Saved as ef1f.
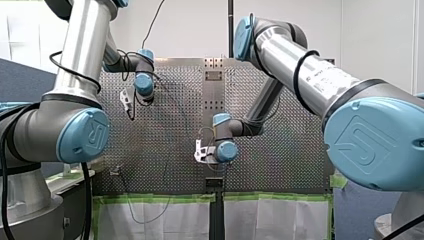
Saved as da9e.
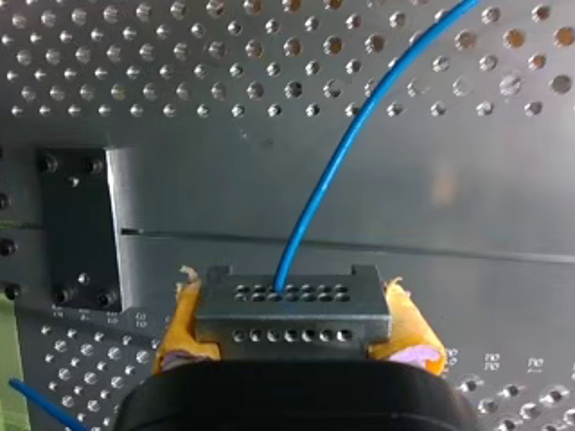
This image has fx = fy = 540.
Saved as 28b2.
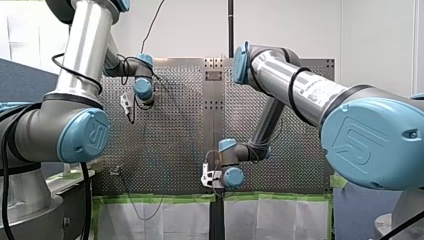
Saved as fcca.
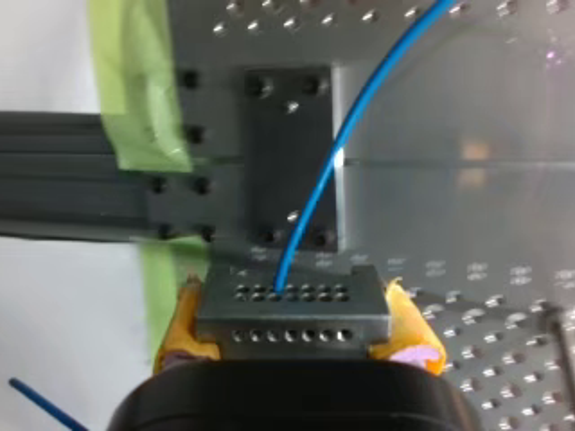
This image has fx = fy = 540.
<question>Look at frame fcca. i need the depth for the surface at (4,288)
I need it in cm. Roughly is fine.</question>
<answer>Roughly 40 cm.</answer>
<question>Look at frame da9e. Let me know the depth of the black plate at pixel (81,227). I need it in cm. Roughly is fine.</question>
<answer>Roughly 32 cm.</answer>
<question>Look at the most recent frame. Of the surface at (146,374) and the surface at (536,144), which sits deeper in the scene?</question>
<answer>The surface at (146,374).</answer>
